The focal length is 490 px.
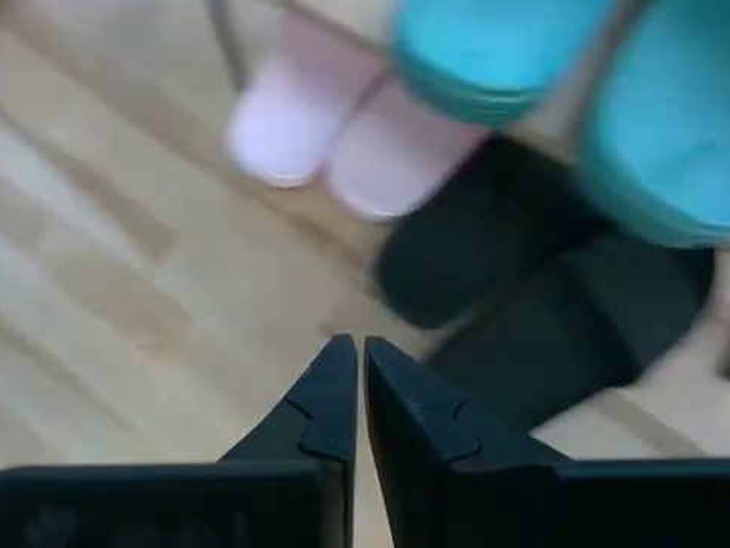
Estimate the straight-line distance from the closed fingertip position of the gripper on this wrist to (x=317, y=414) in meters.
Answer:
0.042

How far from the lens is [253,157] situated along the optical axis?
36.0 centimetres

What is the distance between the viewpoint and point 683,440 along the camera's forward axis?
35.2 centimetres

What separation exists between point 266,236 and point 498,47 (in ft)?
0.727

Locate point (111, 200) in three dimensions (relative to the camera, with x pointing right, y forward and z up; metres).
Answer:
(-0.202, 0.376, 0.059)

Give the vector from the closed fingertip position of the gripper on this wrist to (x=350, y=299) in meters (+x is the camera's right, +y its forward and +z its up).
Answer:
(-0.013, 0.256, 0.000)

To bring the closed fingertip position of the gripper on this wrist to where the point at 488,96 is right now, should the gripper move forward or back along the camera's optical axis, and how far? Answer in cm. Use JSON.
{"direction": "forward", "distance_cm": 9.5}

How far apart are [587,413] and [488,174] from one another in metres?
0.184

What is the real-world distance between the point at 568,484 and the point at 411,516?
0.140 feet

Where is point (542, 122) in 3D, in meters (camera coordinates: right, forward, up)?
(0.079, 0.230, 0.068)

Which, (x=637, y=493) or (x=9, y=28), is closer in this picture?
(x=637, y=493)

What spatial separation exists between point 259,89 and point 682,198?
0.947 feet

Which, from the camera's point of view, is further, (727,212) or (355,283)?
(355,283)

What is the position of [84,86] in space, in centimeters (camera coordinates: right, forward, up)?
(-23.8, 39.7, 15.9)

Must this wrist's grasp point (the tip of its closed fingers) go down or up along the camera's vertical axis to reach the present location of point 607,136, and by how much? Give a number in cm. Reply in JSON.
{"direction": "up", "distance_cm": 7.4}

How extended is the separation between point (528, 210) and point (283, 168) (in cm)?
18.3

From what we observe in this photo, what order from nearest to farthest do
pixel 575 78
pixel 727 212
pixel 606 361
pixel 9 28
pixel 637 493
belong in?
1. pixel 637 493
2. pixel 727 212
3. pixel 575 78
4. pixel 606 361
5. pixel 9 28

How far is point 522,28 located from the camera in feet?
0.680

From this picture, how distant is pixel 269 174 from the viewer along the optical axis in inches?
14.27

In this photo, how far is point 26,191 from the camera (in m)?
0.376

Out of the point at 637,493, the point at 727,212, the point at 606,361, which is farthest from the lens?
the point at 606,361

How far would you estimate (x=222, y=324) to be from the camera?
0.358 m

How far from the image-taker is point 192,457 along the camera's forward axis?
33.8cm

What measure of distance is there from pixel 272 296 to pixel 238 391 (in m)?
0.074

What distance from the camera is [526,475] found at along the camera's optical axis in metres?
0.046

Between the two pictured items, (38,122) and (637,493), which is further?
(38,122)

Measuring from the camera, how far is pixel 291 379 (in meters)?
0.352
